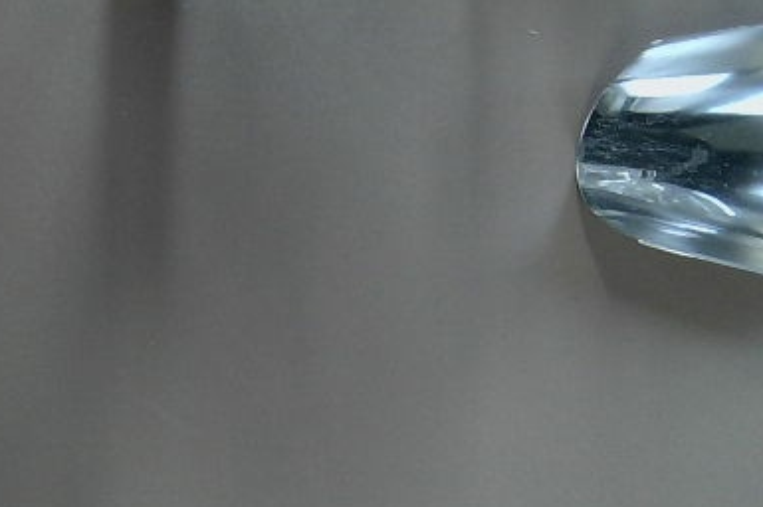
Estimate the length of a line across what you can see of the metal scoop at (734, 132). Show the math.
Actual size ≈ 8.0 cm
Edges: (734, 28), (734, 266)
Size in pixels = 266 − 28 = 238 px
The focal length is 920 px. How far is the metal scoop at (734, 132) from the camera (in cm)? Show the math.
Depth = focal length × actual size / size in pixels = 920 × 8.0 / 238 = 30.9 cm
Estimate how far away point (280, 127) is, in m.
0.319
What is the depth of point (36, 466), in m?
0.308
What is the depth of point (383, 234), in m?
0.319
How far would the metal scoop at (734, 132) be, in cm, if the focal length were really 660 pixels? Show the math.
Depth = focal length × actual size / size in pixels = 660 × 8.0 / 238 = 22.2 cm
